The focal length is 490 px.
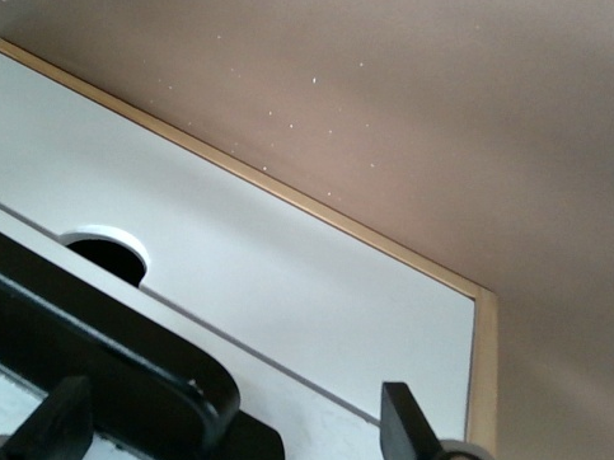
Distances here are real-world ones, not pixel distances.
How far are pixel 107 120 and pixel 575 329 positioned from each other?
26.9 cm

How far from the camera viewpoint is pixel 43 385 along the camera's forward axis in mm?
142

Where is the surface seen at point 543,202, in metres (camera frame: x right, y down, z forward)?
(0.109, -0.013, 0.233)

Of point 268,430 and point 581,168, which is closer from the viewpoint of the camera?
point 268,430

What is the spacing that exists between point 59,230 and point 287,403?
11.0 cm

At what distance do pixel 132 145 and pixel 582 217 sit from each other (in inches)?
8.65

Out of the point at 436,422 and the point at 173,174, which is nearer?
the point at 436,422

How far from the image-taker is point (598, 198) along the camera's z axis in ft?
0.738

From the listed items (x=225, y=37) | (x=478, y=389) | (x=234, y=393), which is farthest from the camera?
(x=225, y=37)

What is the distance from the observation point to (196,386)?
12.7 cm

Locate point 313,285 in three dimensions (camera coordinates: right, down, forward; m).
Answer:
(0.002, 0.024, 0.216)

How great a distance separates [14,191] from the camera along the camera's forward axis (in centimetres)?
19.4

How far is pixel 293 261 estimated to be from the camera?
22.3 cm

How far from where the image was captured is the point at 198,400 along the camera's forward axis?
127 millimetres

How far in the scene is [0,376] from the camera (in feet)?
0.470

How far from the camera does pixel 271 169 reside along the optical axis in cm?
26.9

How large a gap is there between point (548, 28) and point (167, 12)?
0.175m

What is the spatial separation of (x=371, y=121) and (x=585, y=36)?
0.299 feet

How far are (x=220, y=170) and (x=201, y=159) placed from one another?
0.042ft

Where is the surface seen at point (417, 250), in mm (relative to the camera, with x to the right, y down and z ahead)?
(59, 11, 268)

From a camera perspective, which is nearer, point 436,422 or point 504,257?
point 436,422

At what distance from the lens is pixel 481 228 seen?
25.0cm

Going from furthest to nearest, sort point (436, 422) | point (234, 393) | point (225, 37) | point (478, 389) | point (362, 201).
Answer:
point (362, 201) → point (225, 37) → point (478, 389) → point (436, 422) → point (234, 393)
